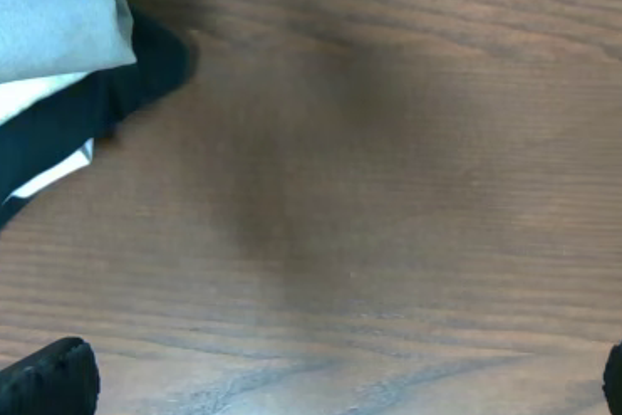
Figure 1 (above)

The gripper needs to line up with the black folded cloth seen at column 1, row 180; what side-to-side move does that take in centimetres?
left 14.4 cm
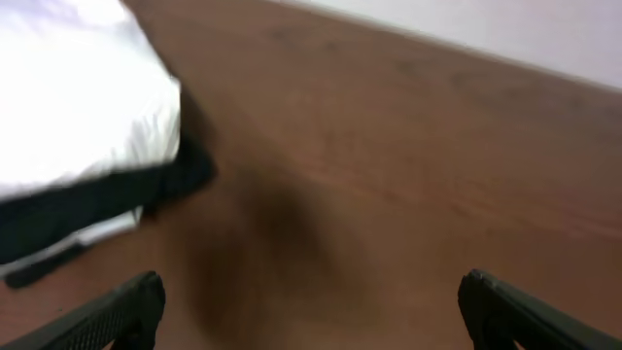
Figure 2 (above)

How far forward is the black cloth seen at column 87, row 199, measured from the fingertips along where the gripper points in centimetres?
9.2 cm
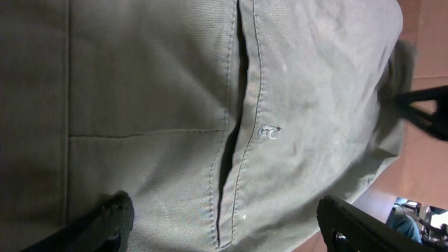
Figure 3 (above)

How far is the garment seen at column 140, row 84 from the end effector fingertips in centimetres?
6.3 cm
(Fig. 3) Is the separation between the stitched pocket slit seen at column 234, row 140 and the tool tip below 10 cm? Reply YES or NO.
YES
